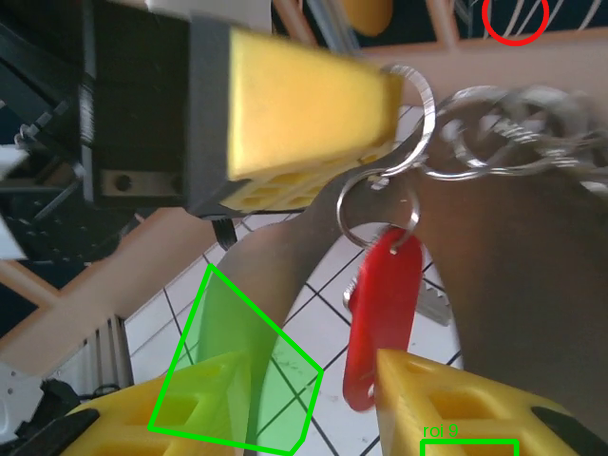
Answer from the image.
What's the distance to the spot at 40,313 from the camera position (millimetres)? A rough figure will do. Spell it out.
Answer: Six hundred ninety-four millimetres
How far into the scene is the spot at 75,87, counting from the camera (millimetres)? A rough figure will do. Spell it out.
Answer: One hundred seventy-four millimetres
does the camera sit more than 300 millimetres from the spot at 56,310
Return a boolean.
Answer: True
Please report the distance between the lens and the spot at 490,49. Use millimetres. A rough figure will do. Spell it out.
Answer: Five hundred forty-six millimetres
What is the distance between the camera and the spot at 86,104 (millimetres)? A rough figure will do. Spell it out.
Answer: One hundred nineteen millimetres
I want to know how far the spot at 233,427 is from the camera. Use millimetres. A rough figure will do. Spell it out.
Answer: Seventy-six millimetres
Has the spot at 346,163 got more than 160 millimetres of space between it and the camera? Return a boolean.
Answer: False
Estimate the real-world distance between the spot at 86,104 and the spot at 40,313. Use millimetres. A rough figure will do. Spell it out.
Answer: Seven hundred thirty-nine millimetres
